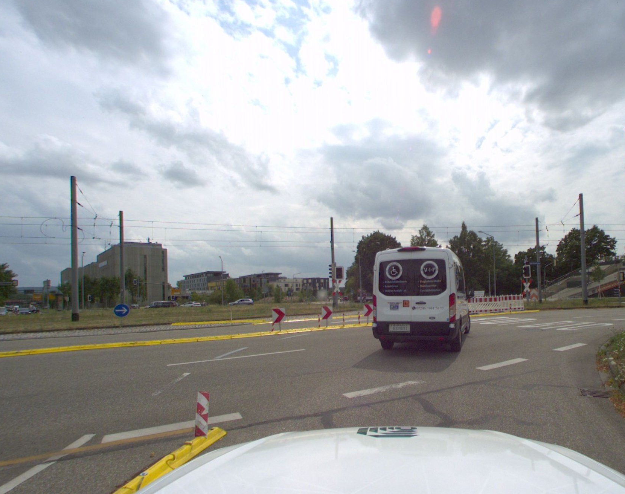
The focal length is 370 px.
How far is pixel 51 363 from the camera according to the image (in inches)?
360

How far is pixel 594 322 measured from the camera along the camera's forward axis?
13.5m

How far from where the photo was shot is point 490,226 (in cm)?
2877

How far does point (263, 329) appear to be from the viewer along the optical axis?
15061 millimetres

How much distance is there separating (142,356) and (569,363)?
9571mm

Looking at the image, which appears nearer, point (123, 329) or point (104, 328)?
point (123, 329)

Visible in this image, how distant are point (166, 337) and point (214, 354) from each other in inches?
188

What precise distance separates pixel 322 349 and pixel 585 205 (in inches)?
1054

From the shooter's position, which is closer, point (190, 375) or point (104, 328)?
point (190, 375)

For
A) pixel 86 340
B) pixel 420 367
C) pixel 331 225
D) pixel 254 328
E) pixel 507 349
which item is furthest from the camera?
pixel 331 225

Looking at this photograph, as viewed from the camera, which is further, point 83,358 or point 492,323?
point 492,323

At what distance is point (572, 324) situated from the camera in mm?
12972

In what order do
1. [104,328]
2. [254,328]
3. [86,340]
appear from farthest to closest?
[104,328], [254,328], [86,340]

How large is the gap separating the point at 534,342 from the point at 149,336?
12.7 metres

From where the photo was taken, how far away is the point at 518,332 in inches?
432

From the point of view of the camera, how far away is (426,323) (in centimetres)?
754

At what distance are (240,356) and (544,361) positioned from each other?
6641 mm

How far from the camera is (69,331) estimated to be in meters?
16.6

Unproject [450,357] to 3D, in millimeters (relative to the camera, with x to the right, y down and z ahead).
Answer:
(3021, 2361, 7385)

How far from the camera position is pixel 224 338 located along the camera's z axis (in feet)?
40.3

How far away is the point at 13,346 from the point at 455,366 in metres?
13.2

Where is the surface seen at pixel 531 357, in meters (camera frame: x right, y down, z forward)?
(4.68, 2.31, 6.89)

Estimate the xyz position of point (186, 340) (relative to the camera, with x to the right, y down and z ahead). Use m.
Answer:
(-3.78, 2.93, 12.11)
